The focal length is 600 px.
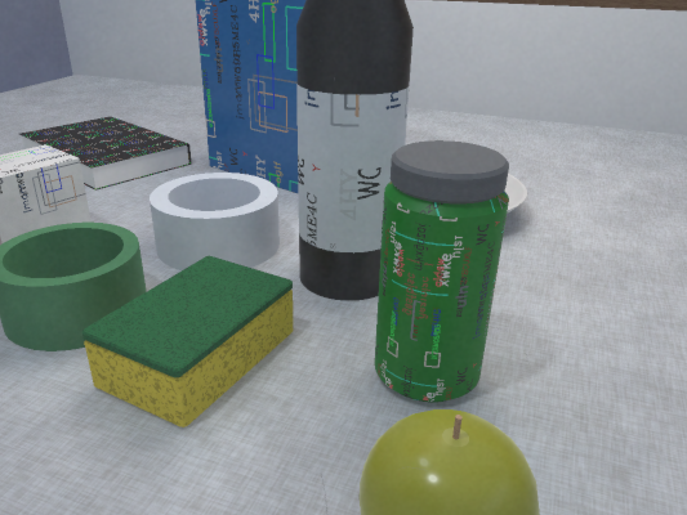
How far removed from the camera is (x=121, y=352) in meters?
0.32

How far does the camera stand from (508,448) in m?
0.23

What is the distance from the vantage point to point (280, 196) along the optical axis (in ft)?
2.07

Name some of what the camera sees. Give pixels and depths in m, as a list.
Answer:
- box (22, 193): 0.465 m
- jar (438, 267): 0.301 m
- sponge (190, 337): 0.329 m

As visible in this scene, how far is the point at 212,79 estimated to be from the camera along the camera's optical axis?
65.5 cm

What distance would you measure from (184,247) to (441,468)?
1.014 feet

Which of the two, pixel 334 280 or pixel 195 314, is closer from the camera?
pixel 195 314

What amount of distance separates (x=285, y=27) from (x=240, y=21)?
0.06m

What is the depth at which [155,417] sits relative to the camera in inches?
12.98

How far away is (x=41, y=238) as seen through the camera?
427 millimetres

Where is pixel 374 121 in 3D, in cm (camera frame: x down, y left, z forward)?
(-8.7, -2.0, 38.8)

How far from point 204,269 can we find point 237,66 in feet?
1.00

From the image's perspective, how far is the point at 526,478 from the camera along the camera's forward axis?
0.23 m

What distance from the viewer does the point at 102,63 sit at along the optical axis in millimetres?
1165

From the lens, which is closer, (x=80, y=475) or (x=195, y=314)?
(x=80, y=475)

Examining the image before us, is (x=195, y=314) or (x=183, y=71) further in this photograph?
(x=183, y=71)

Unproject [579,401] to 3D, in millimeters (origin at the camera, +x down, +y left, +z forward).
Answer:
(84, -137, 352)

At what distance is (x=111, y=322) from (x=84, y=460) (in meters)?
0.08
